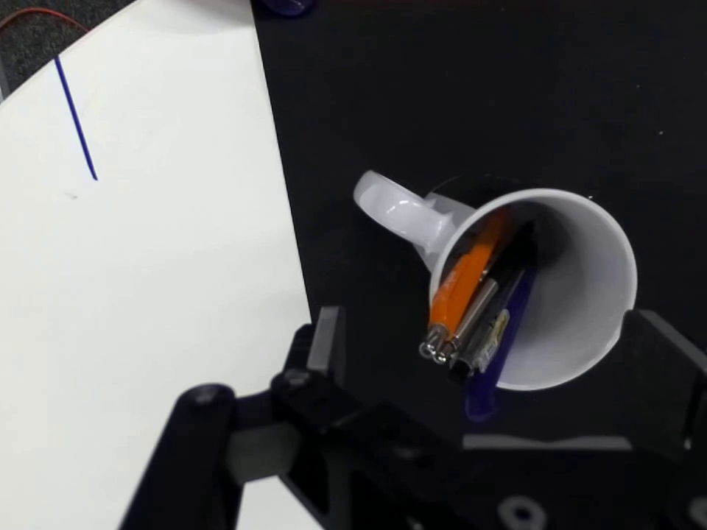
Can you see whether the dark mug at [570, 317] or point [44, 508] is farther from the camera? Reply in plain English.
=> Point [44, 508], I'd say.
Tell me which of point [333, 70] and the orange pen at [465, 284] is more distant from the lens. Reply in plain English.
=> point [333, 70]
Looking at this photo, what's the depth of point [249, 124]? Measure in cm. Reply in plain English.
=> The depth is 28.5cm.
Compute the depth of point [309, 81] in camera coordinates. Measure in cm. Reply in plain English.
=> The depth is 27.9cm.
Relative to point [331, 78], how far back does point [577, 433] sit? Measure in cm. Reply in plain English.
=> Just about 5.7cm.
